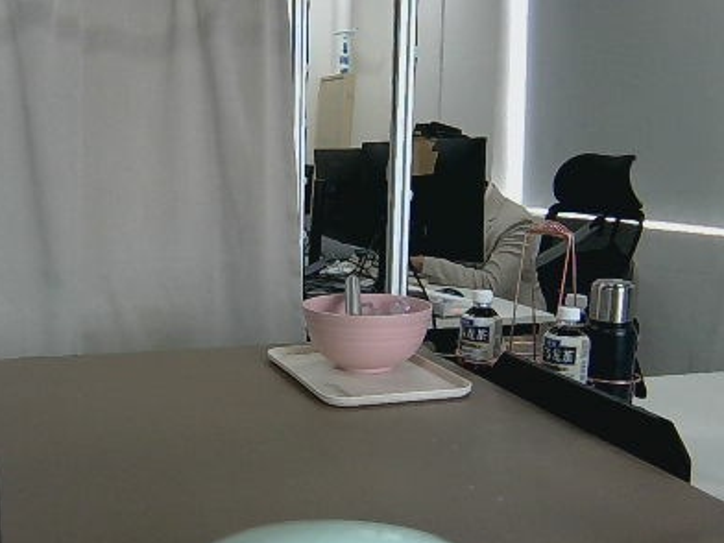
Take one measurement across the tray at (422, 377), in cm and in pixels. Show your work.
True size ≈ 25.6 cm
Opposite edges: (287, 371), (469, 389)
Size in the image = √((469 − 287)² + (389 − 371)²) = 183 px
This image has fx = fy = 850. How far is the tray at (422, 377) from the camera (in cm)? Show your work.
Depth = focal length × true size / size in the image = 850 × 25.6 / 183 = 118.9 cm
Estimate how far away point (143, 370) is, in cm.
129.5
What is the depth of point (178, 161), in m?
1.955
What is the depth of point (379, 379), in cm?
122.6
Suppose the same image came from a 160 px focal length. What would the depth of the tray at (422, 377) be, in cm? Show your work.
Depth = focal length × true size / size in the image = 160 × 25.6 / 183 = 22.4 cm
